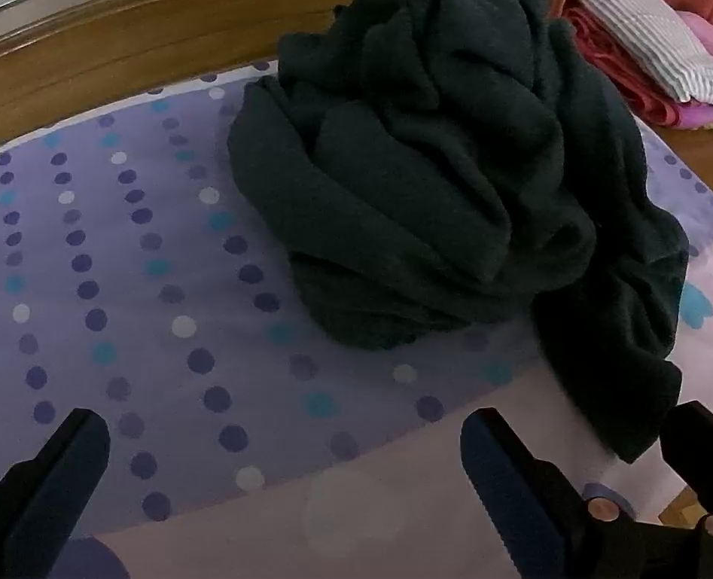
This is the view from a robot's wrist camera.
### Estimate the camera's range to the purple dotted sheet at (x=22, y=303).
about 0.209 m

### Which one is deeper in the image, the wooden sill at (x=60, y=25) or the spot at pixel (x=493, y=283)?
the wooden sill at (x=60, y=25)

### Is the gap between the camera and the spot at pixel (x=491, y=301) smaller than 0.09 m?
no

